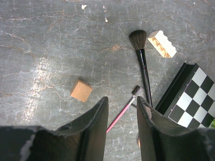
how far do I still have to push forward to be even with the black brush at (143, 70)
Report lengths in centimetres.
14.2
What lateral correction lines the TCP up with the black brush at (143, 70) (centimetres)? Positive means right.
4.7
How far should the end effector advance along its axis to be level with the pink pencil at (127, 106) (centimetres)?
8.4
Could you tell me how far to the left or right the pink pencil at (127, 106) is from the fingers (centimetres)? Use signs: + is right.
1.0
